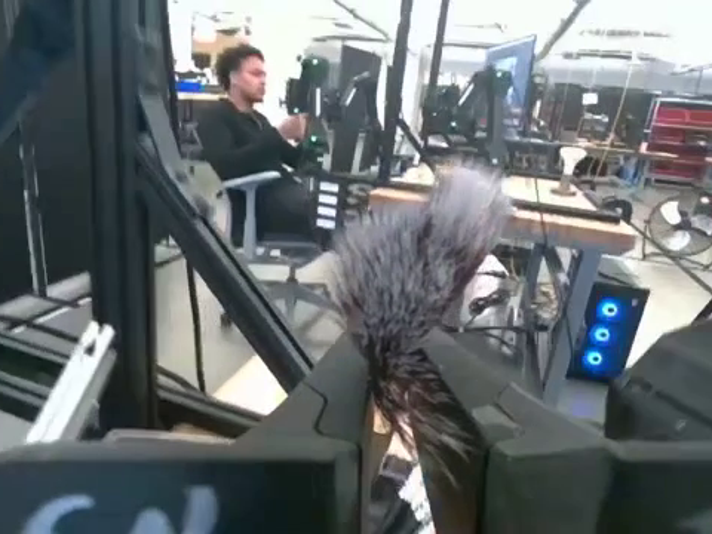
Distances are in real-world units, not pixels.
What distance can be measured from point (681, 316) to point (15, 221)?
11.917 feet

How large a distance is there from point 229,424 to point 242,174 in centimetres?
135.7

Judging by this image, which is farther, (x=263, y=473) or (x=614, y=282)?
(x=614, y=282)

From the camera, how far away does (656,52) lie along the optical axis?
3736 millimetres

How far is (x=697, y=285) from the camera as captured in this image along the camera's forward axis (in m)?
3.460

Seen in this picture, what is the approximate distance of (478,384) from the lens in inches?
2.89

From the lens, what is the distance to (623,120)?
12.880 ft

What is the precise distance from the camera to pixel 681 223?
3.936 meters

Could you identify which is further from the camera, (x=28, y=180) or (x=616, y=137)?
(x=616, y=137)

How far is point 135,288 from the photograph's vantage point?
307mm

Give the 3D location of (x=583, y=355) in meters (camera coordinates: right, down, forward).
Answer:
(0.975, 0.380, 2.098)

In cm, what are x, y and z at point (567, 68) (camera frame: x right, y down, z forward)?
(167.8, -157.7, 386.8)

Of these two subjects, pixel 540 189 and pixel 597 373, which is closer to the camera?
pixel 540 189

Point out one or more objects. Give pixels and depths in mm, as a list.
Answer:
- fluffy grey-tufted makeup brush (417,282): 84 mm

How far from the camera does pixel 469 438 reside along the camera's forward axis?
6.5cm

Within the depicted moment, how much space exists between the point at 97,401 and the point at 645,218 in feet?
14.794

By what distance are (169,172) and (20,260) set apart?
97.91 inches

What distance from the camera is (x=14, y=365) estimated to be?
0.404 m
